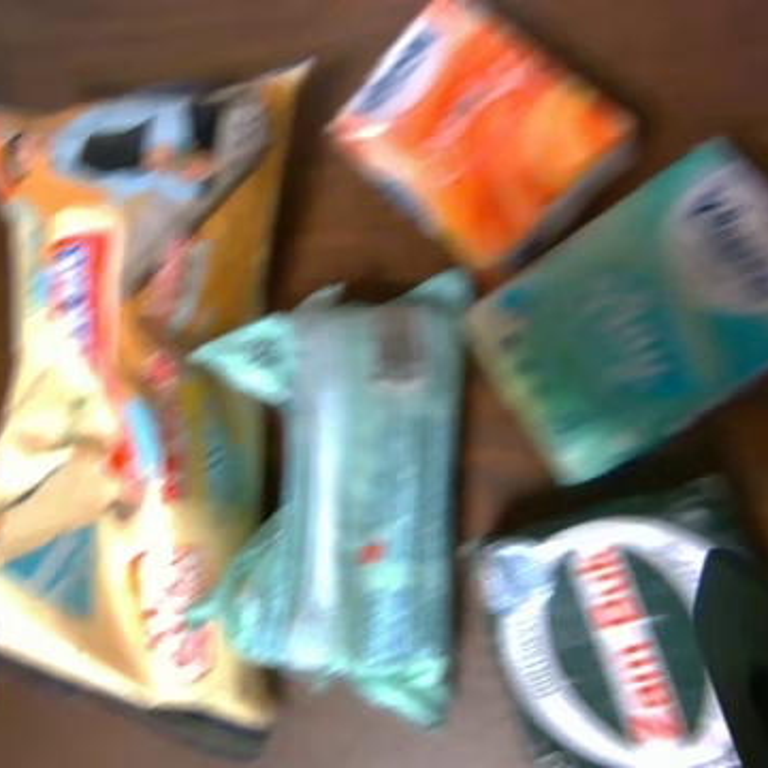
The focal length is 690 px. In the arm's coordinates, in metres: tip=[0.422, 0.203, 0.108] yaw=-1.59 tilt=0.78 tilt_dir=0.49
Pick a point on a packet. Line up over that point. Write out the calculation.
Packet: pixel (331, 600)
Going straight down, the gripper lands at: (477, 596)
Error right in the image ≈ -0.034 m
Error up in the image ≈ -0.002 m
Image right, in the arm's axes = (cos(yaw), sin(yaw)) = (cos(-1.59), sin(-1.59)) = (-0.019, -1.000)
Image up, in the arm's axes = (-sin(yaw), cos(yaw)) = (1.000, -0.019)
Move = error right × image right + error up × image up = -0.034 × (-0.019, -1.000) + (-0.002) × (1.000, -0.019) = (-0.001, 0.034) m
Goal = tip + move = (0.422, 0.203) + (-0.001, 0.034) = (0.421, 0.237) m
Distance to move = √((-0.001)² + 0.034²) = 0.034 m
Lined up already (within 0.02 m)? 0.034 ≥ 0.02, so no
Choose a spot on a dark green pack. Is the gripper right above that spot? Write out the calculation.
Dark green pack: pixel (587, 579)
Going straight down, the gripper lands at: (477, 596)
Error right in the image ≈ 0.027 m
Error up in the image ≈ 0.005 m
Image right, in the arm's axes = (cos(yaw), sin(yaw)) = (cos(-1.59), sin(-1.59)) = (-0.019, -1.000)
Image up, in the arm's axes = (-sin(yaw), cos(yaw)) = (1.000, -0.019)
Move = error right × image right + error up × image up = 0.027 × (-0.019, -1.000) + 0.005 × (1.000, -0.019) = (0.004, -0.027) m
Goal = tip + move = (0.422, 0.203) + (0.004, -0.027) = (0.426, 0.176) m
Distance to move = √(0.004² + (-0.027)²) = 0.027 m
Lined up (within 0.02 m)? 0.027 ≥ 0.02, so no
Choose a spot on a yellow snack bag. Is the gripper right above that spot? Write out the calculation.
Yellow snack bag: pixel (131, 180)
Going straight down, the gripper lands at: (477, 596)
Error right in the image ≈ -0.084 m
Error up in the image ≈ 0.113 m
Image right, in the arm's axes = (cos(yaw), sin(yaw)) = (cos(-1.59), sin(-1.59)) = (-0.019, -1.000)
Image up, in the arm's axes = (-sin(yaw), cos(yaw)) = (1.000, -0.019)
Move = error right × image right + error up × image up = -0.084 × (-0.019, -1.000) + 0.113 × (1.000, -0.019) = (0.115, 0.082) m
Goal = tip + move = (0.422, 0.203) + (0.115, 0.082) = (0.537, 0.285) m
Distance to move = √(0.115² + 0.082²) = 0.141 m
Lined up (within 0.02 m)? 0.141 ≥ 0.02, so no
